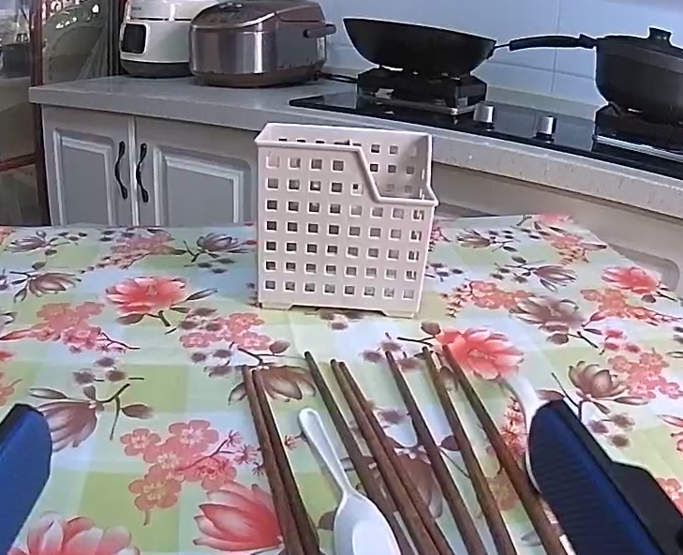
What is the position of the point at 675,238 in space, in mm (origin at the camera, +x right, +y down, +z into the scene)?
(469, -48, 711)

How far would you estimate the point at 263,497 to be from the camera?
11.97 inches

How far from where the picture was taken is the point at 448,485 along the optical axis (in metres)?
0.317

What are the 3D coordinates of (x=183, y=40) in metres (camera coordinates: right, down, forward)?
(-0.408, -0.619, 1.385)

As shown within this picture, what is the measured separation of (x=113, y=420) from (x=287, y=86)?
1.077 m

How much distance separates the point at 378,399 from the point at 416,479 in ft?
0.264

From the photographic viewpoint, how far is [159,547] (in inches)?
10.29

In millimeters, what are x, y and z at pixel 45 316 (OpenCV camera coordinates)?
(-255, 36, 454)

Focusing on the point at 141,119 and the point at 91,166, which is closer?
the point at 141,119

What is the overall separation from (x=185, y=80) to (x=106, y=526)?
1.316m

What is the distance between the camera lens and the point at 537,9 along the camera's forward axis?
1203 mm

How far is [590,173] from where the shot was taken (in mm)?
728

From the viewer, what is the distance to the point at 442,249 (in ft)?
2.162

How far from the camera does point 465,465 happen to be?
0.338m

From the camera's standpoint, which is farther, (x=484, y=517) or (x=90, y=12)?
(x=90, y=12)

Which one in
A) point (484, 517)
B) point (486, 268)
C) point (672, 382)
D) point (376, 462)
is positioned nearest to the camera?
point (484, 517)

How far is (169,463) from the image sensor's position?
0.319 meters

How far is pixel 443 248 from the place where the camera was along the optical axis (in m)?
0.666

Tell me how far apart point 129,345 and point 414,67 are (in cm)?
81.9

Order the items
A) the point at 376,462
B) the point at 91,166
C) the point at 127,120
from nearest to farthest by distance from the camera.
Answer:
the point at 376,462 < the point at 127,120 < the point at 91,166

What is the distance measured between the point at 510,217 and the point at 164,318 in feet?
1.626

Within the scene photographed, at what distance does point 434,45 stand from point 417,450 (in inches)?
32.42
